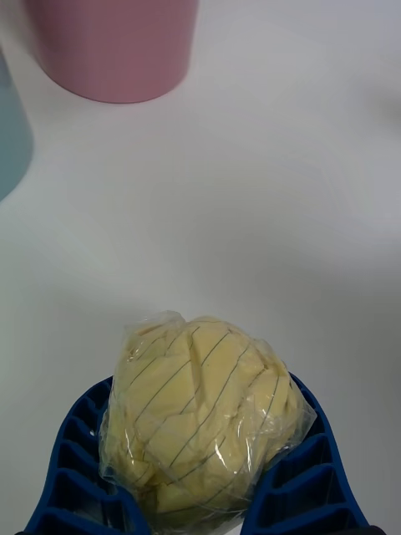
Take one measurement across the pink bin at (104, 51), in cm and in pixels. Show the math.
Real size ≈ 12.9 cm
Opposite edges: (38, 51), (190, 51)
Size in the image = 190 - 38 = 152 px
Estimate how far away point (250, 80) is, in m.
0.34
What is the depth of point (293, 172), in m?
0.30
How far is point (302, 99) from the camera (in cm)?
34.3
